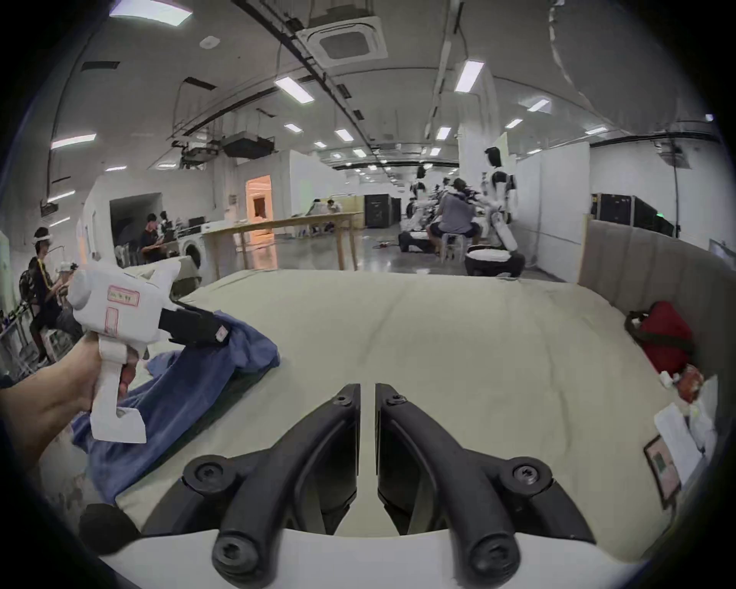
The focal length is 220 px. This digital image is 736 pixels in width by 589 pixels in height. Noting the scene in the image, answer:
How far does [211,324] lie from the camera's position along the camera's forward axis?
25.3 centimetres

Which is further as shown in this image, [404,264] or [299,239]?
[299,239]

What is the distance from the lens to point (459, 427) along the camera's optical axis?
26.3 cm

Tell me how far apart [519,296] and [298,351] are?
78.8cm

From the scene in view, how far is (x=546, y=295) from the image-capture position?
689 mm

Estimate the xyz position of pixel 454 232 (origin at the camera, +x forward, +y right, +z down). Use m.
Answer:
(2.767, 1.187, -0.863)

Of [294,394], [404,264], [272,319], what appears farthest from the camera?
[404,264]

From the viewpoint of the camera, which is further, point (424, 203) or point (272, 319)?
point (424, 203)

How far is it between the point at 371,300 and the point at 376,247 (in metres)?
3.799

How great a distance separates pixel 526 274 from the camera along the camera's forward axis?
96.04 inches

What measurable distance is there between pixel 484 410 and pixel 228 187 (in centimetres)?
872.8

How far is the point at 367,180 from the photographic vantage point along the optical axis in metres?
7.268

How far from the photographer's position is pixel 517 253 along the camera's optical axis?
81.33 inches

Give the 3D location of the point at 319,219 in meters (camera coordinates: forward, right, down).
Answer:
(1.776, -0.416, -0.650)

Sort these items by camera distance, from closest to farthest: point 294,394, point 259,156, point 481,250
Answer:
point 294,394 < point 481,250 < point 259,156

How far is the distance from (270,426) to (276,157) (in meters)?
7.939

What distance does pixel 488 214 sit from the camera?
7.035 feet

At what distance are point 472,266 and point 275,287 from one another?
2.127 metres

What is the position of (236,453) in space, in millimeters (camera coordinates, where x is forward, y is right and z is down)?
(214, -184, 222)

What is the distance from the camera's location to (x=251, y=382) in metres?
0.357

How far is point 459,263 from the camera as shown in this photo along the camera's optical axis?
3024 millimetres

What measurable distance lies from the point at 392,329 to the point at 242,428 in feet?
1.311

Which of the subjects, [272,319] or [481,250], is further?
[481,250]
